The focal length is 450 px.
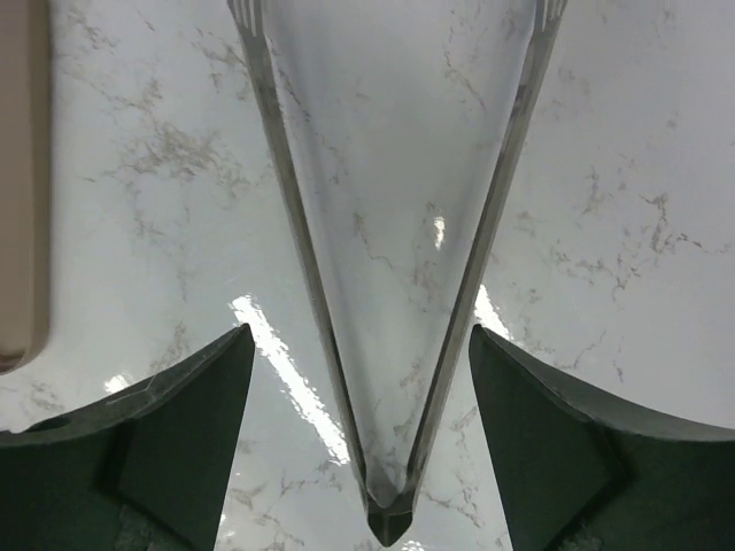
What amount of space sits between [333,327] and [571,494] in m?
0.137

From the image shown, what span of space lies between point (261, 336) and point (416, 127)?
115 mm

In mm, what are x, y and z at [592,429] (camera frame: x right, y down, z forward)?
(36, 24, 70)

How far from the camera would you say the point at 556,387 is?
0.304 ft

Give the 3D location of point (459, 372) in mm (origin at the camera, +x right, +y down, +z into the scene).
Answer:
(43, 44, 204)

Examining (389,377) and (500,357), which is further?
(389,377)

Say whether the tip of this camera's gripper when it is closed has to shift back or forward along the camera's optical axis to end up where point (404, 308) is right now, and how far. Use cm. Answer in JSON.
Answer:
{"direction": "forward", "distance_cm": 5.1}

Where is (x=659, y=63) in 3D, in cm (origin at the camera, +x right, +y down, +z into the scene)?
(11.6, -8.4, 17.4)

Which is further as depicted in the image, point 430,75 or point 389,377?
point 389,377

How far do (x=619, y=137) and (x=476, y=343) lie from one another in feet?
0.358

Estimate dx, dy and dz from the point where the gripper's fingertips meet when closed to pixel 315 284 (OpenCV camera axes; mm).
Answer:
(-20, -17, 51)

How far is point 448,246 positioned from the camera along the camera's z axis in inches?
7.62

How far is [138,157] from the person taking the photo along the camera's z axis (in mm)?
195

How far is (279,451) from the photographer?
21.8cm

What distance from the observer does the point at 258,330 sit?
20.7cm

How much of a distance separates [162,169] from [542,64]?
0.540 feet

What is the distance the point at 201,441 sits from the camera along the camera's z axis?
10.3 cm

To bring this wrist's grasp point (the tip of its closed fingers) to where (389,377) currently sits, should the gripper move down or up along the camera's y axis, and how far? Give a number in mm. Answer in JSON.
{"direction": "down", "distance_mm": 26}

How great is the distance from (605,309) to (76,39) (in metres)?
0.254

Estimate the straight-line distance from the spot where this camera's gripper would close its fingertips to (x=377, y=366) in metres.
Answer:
0.061

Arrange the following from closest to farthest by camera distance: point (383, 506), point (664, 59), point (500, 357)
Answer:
point (500, 357) < point (664, 59) < point (383, 506)

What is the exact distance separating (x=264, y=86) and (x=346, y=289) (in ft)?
0.303

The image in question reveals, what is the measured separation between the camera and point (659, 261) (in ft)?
0.619

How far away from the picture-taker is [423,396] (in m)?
0.208

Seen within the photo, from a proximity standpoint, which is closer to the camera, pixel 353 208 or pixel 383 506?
pixel 353 208

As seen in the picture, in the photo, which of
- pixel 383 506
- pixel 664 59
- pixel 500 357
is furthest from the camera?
pixel 383 506

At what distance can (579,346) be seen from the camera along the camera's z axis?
0.650 feet
